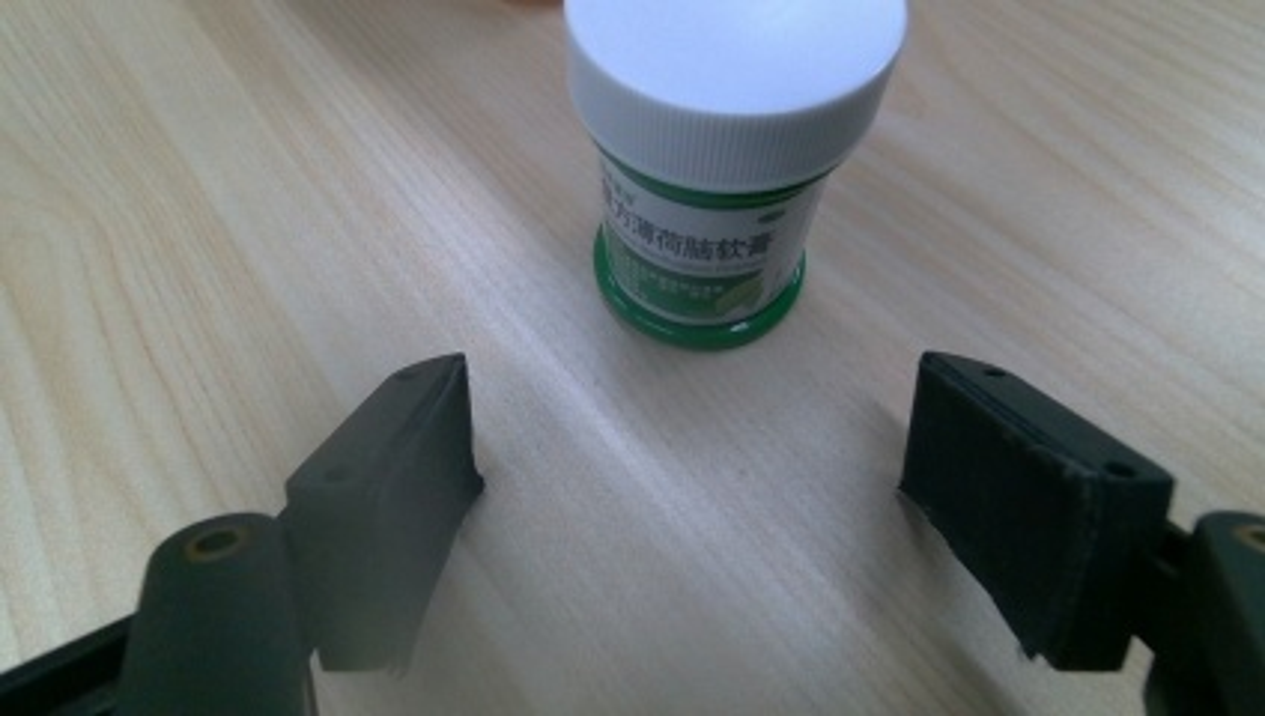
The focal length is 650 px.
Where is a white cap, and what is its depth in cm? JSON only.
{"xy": [726, 88], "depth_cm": 6.9}
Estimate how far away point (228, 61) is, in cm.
15.1
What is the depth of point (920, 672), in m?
0.094
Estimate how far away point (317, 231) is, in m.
0.129
